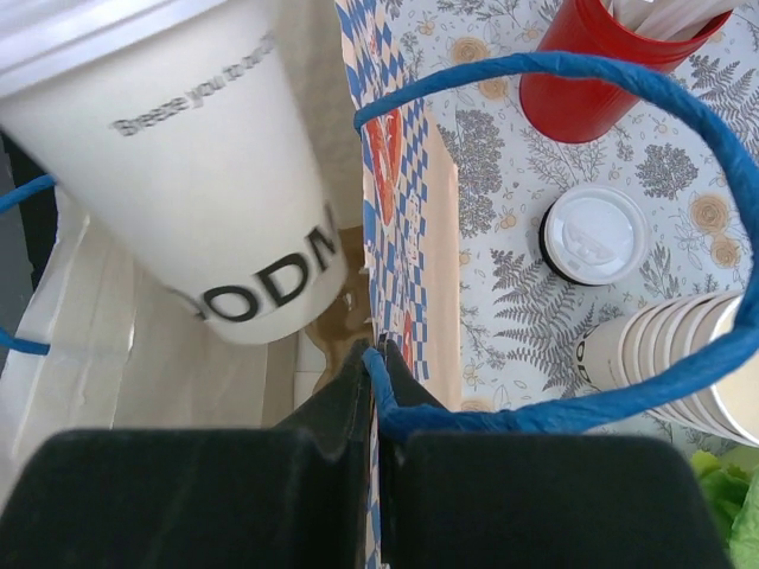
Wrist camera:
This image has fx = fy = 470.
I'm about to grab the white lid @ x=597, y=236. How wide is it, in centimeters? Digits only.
9.3
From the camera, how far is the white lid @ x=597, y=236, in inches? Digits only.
16.6
